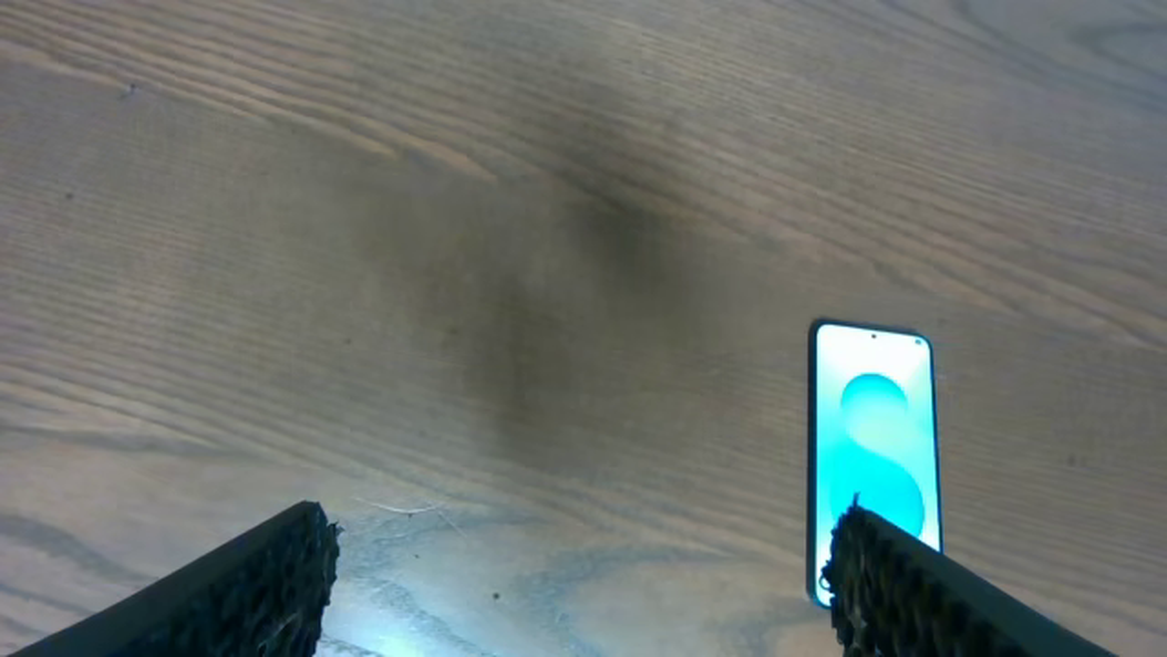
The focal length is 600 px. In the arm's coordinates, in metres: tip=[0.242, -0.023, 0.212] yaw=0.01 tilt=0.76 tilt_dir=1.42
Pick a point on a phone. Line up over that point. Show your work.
Phone: at (872, 458)
Spot straight below the gripper: (517, 515)
Error right in the image ≈ 0.200 m
Error up in the image ≈ 0.033 m
Image right, in the arm's axes = (cos(yaw), sin(yaw)) = (cos(0.01), sin(0.01)) = (1.000, 0.010)
Image up, in the arm's axes = (-sin(yaw), cos(yaw)) = (-0.010, 1.000)
Move = error right × image right + error up × image up = 0.200 × (1.000, 0.010) + 0.033 × (-0.010, 1.000) = (0.200, 0.035) m
New position = tip + move = (0.242, -0.023) + (0.200, 0.035) = (0.442, 0.012) m
Length of the move = √(0.200² + 0.035²) = 0.203 m
Lined up already (within 0.02 m)? 0.203 ≥ 0.02, so no
